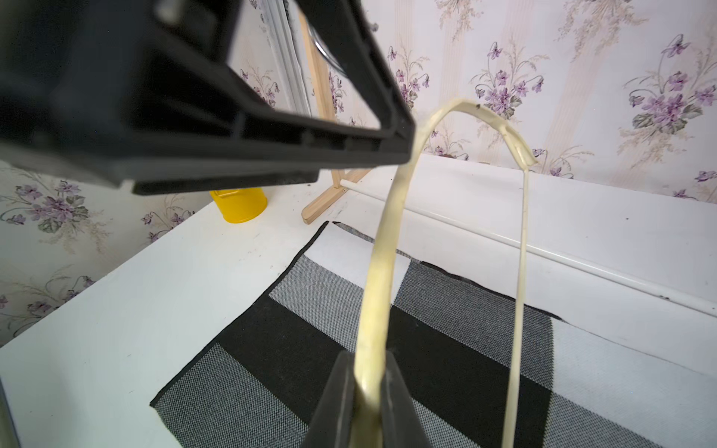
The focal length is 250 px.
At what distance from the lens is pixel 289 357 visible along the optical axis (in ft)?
0.956

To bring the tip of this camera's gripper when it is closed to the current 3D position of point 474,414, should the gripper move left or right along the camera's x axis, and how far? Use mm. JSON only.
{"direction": "right", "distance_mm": 104}

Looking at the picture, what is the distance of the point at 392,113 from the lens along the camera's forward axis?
77 millimetres

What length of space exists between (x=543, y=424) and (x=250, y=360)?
30.1 centimetres

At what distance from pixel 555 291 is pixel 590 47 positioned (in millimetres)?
366

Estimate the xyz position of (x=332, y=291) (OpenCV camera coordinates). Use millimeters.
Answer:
(-38, 88, 348)

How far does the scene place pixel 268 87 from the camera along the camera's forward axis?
676 mm

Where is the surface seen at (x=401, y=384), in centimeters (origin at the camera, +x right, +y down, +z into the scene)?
(1.1, 4.2, 7.0)

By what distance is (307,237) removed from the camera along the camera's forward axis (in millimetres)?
446

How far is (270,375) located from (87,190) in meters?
0.464

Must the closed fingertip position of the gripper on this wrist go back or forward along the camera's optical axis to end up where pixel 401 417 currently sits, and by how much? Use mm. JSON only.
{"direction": "back", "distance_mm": 36}

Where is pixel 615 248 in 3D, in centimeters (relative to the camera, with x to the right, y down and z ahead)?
(35.5, 3.4, 35.0)

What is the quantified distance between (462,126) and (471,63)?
0.113 meters

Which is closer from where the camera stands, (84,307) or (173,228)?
(84,307)

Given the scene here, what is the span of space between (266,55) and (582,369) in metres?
0.813

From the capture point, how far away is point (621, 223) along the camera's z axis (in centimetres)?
38.0

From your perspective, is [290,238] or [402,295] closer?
[402,295]

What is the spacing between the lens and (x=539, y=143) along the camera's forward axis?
0.497 m

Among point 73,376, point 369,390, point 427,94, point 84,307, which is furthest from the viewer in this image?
point 427,94

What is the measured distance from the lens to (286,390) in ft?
0.877

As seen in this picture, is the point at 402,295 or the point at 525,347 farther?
the point at 402,295

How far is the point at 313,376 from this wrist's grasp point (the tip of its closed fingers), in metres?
0.213

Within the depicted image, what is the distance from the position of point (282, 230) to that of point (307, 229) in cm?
4.7

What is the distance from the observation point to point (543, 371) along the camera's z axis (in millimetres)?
249

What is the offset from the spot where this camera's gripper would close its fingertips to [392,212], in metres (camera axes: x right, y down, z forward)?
(0.013, -0.055, 0.010)

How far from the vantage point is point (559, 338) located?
26.9 centimetres

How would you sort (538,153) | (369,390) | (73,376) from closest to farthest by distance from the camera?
(369,390) < (73,376) < (538,153)
